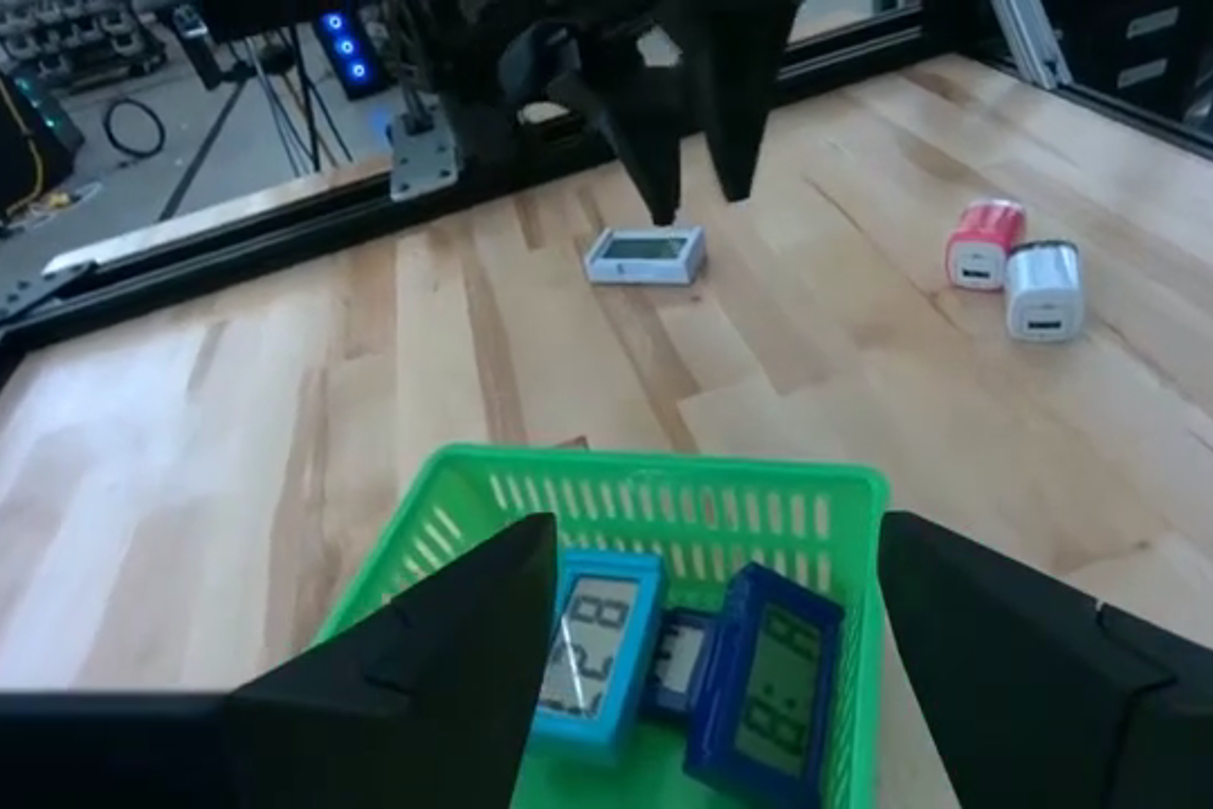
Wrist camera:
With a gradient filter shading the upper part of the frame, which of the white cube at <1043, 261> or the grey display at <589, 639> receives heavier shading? The white cube
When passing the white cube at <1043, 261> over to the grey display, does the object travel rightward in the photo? No
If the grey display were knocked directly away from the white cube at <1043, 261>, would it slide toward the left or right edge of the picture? Left
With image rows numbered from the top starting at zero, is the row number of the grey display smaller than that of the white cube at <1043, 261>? No
